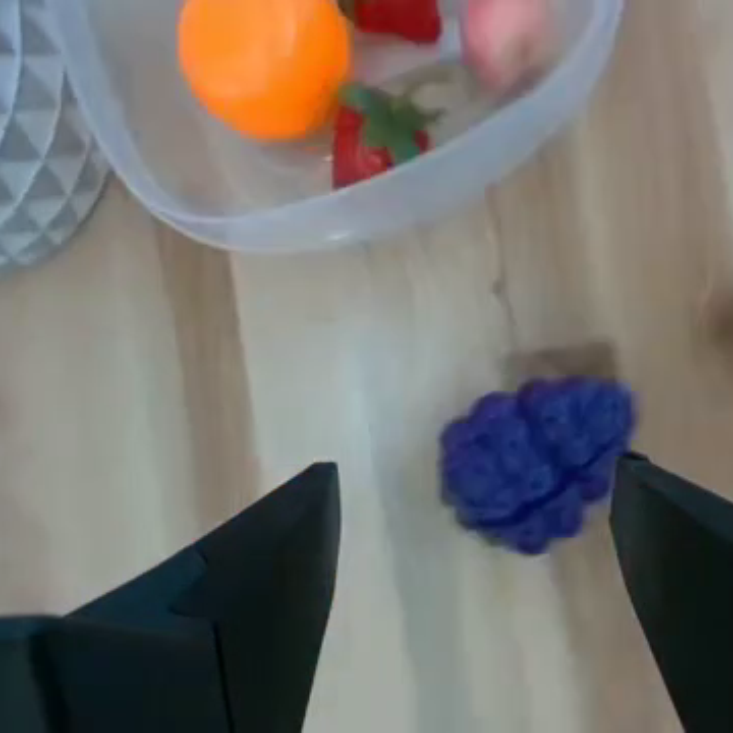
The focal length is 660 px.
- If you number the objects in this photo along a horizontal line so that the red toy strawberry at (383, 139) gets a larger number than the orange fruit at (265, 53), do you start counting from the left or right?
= left
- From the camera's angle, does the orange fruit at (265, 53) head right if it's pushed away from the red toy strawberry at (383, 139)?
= no
